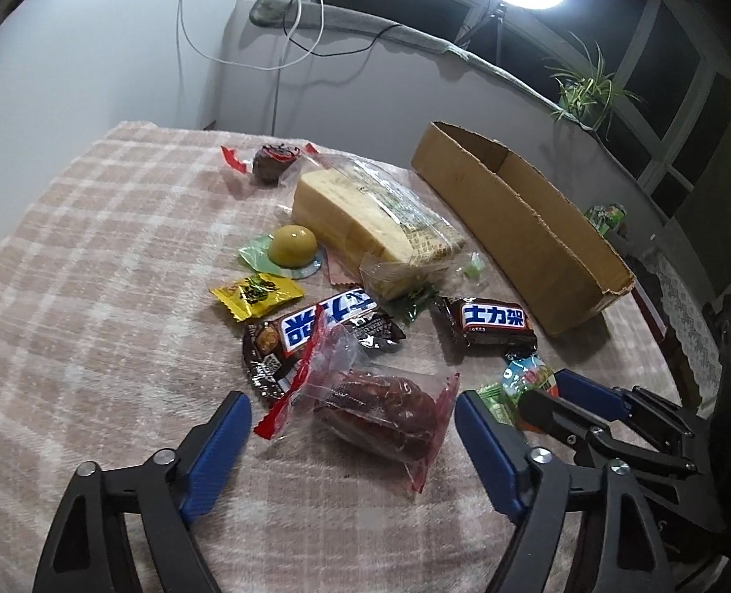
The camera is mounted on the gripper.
- How far does pixel column 173, row 446 sit from pixel column 392, row 426? I need it in metres.
- 0.086 m
- What is the Euclidean distance between pixel column 257, row 276 and pixel column 265, row 548? I need it in metres.
- 0.129 m
- Estimate the camera's range to pixel column 257, row 276. I need it in metres.
- 0.153 m
- the depth at pixel column 176, row 159? I need it in metres.
- 0.210 m
- How far from the camera would you say pixel column 392, row 245 is? I need it in metres.
- 0.159 m
